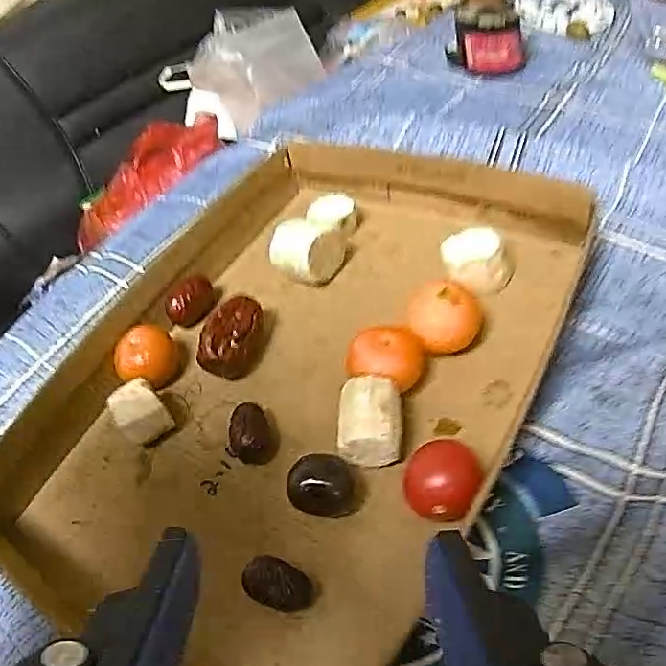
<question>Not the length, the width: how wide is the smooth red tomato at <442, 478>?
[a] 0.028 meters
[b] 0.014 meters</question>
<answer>a</answer>
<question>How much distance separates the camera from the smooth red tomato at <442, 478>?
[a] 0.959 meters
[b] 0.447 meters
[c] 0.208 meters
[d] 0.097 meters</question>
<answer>c</answer>
